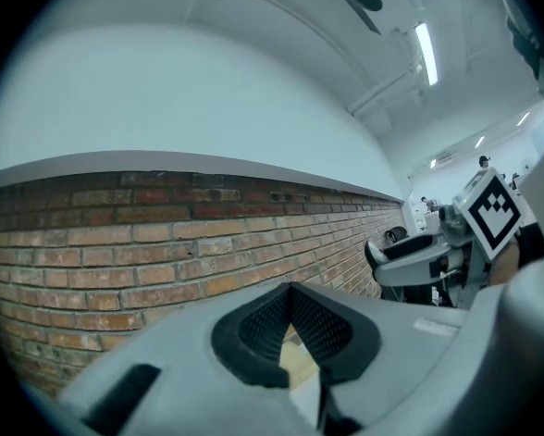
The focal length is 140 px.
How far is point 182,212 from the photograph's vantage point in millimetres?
398

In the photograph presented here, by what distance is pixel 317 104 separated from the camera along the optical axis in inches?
36.32

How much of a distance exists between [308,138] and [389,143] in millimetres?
3158

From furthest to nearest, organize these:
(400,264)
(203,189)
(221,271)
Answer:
(203,189), (221,271), (400,264)

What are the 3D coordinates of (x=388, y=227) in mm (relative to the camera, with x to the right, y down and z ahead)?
(1364, 113, 1336)

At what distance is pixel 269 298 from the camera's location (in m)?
0.084

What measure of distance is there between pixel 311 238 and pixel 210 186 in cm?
48.0

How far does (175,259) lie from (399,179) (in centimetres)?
358.8

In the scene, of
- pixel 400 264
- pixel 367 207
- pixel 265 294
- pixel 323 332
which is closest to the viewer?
pixel 323 332

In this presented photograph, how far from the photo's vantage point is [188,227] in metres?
0.397

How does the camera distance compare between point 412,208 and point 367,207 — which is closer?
point 367,207

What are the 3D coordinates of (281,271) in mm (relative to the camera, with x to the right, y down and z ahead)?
(35, 204, 509)

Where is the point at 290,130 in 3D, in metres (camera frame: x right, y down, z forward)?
(0.081, -0.405, 0.575)

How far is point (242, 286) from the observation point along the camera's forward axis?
0.425 meters

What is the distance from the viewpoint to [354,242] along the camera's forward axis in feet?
2.729

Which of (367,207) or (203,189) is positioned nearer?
(203,189)

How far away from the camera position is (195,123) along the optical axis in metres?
0.340

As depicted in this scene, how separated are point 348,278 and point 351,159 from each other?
32.05 inches

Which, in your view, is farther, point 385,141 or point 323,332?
point 385,141

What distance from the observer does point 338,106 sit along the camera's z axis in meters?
1.290

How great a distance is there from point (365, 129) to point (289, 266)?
8.954ft

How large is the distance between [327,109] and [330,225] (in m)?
1.079

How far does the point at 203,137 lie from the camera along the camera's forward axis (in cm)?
34.4
